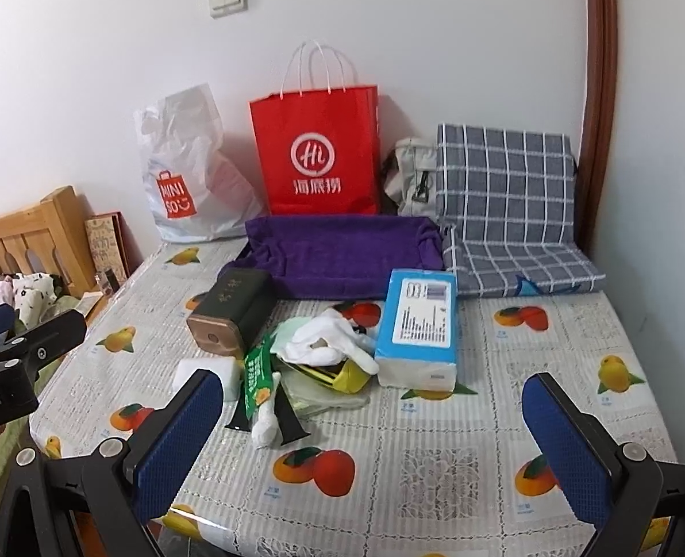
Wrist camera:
Prompt: For this image, determine the depth of the spot at (x=334, y=445).
1: 23 centimetres
2: 16 centimetres
3: 51 centimetres
4: 34 centimetres
Response: 4

Prompt: the camera and the spot at (x=251, y=27) more than 100 centimetres apart?
1: Yes
2: No
Response: 2

Prompt: Which of these is closer to the viewer: the spot at (x=362, y=274) or the spot at (x=318, y=428)?
1: the spot at (x=362, y=274)
2: the spot at (x=318, y=428)
Response: 2

Prompt: What's the depth to the spot at (x=510, y=260)?
1: 31 centimetres
2: 55 centimetres
Response: 2

Prompt: Checking: how far is the spot at (x=533, y=87) from my camera right now?
1: 19 centimetres
2: 34 centimetres
3: 60 centimetres
Response: 3

Prompt: i need the depth for the spot at (x=344, y=81)
1: 66 centimetres
2: 41 centimetres
Response: 1

Prompt: Using depth, how far is the spot at (x=318, y=428) from the spot at (x=251, y=27)?
1: 9 centimetres
2: 19 centimetres
3: 38 centimetres
4: 77 centimetres
Response: 4

